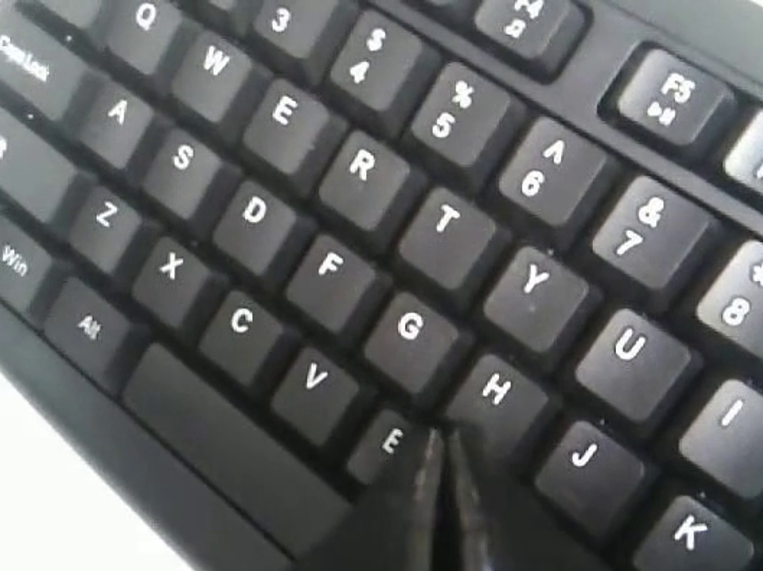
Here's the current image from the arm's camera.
> the keyboard near 266,217 relative to the jaws, all three axes please
34 millimetres left, then 44 millimetres up, then 35 millimetres forward
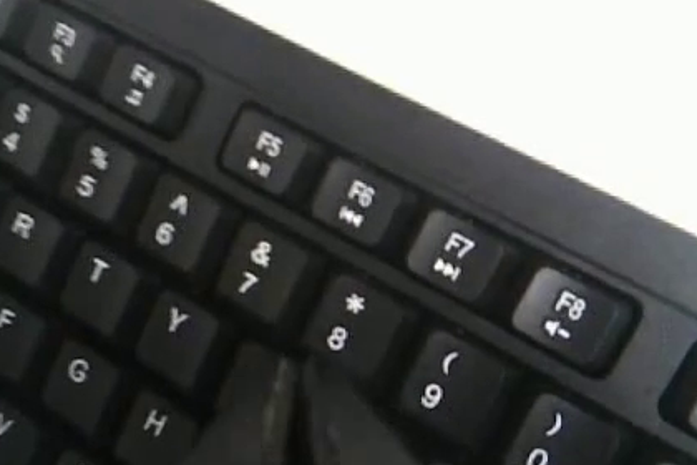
> the keyboard near 7,231 relative to the jaws, all three axes please
58 millimetres left, then 14 millimetres up, then 57 millimetres forward
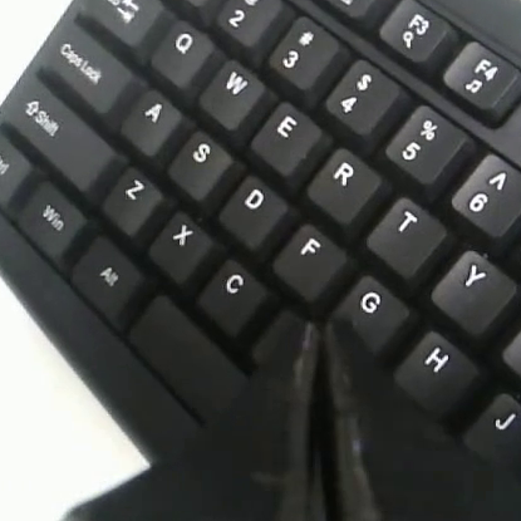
> the keyboard near 344,176 relative to the jaws, all three axes please
7 millimetres right, then 33 millimetres up, then 42 millimetres forward
